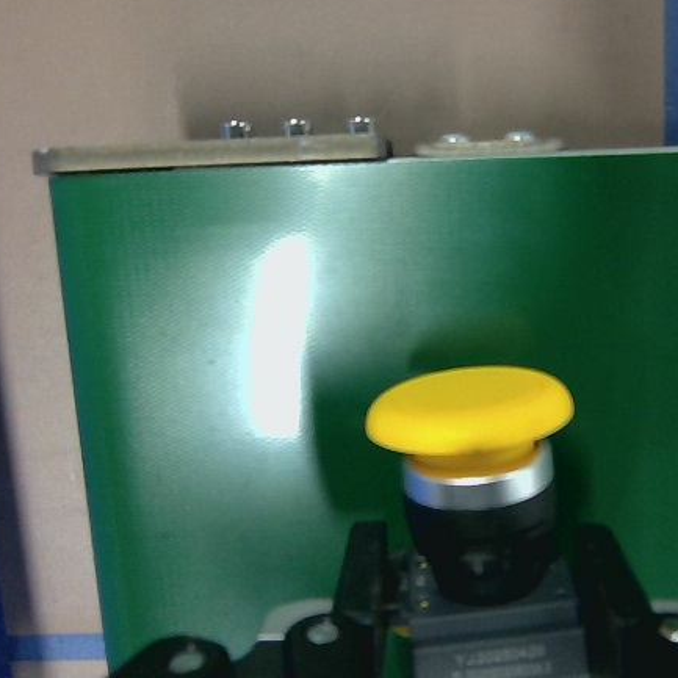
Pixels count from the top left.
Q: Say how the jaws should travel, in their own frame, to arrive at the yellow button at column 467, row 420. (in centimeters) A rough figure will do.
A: left 1 centimetre, up 4 centimetres and back 1 centimetre
